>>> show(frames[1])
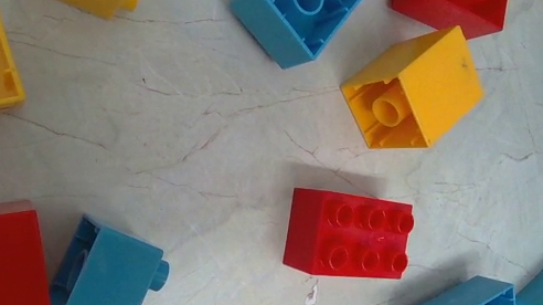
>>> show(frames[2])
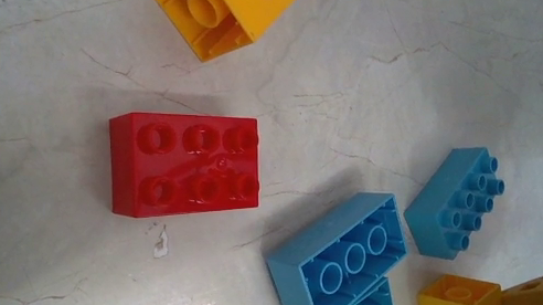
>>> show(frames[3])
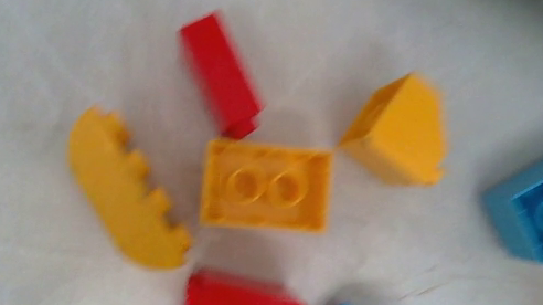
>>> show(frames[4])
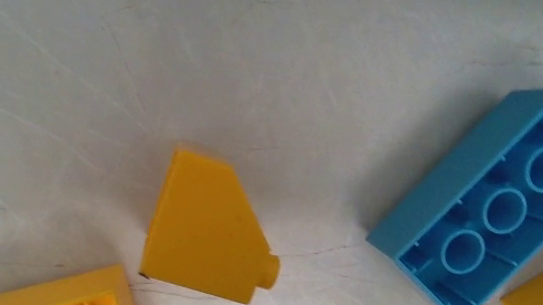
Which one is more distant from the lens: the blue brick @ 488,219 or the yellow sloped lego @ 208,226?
the blue brick
